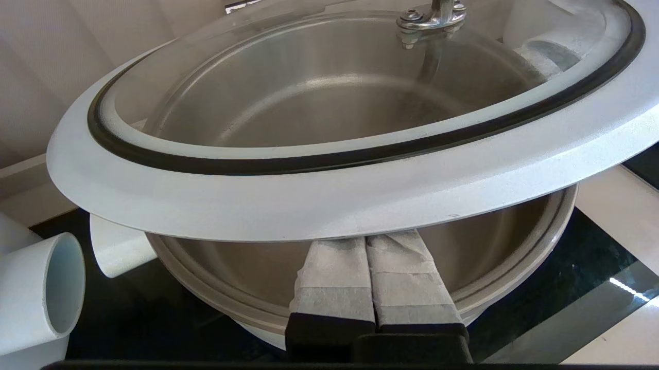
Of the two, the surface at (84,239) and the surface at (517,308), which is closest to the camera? Between the surface at (84,239) and the surface at (517,308), the one that comes first in depth is the surface at (517,308).
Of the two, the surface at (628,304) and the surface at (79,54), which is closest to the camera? Between the surface at (628,304) and the surface at (79,54), the one that comes first in depth is the surface at (628,304).
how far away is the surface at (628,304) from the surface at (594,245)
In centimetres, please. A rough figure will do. The surface at (594,245) and the surface at (628,304) sit about 5 cm from each other.
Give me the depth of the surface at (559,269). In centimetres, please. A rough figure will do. As far as I can tell, the surface at (559,269) is 29 cm from the camera.
